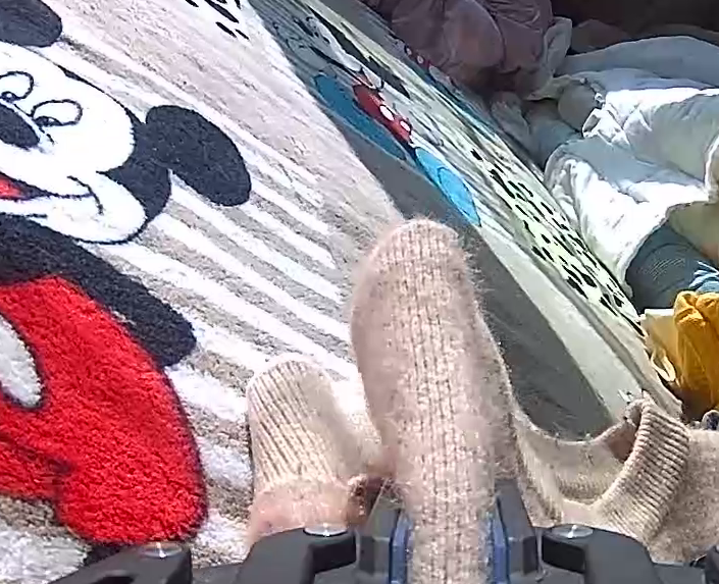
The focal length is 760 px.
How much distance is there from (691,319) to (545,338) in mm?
249

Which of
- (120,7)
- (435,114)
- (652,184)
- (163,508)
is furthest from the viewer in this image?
(652,184)

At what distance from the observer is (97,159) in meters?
0.248

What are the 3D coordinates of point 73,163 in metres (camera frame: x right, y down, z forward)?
(-0.094, -0.042, 0.236)

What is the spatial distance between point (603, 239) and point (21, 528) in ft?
3.035

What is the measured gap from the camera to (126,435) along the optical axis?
169mm

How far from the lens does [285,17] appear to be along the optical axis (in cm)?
65.5

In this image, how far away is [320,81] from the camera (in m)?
0.572

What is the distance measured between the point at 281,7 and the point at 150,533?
0.622 m

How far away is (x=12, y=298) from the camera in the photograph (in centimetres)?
17.2

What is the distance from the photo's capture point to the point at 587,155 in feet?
3.617

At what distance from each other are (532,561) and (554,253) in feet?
2.237

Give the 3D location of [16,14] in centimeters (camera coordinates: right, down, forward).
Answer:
(-14.4, -11.4, 27.9)

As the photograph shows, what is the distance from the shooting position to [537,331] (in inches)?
19.02

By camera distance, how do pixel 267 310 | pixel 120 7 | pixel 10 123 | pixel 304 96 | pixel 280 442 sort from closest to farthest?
1. pixel 280 442
2. pixel 10 123
3. pixel 267 310
4. pixel 120 7
5. pixel 304 96

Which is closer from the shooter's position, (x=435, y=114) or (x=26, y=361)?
(x=26, y=361)

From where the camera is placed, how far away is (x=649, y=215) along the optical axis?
926 mm

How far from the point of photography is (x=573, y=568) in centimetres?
9.8

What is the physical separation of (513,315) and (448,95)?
63.8 centimetres

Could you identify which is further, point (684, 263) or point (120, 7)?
point (684, 263)

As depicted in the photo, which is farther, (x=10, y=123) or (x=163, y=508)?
(x=10, y=123)

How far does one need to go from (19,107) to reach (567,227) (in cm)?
81.2

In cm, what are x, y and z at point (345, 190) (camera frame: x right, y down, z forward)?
(-0.8, -5.4, 40.0)
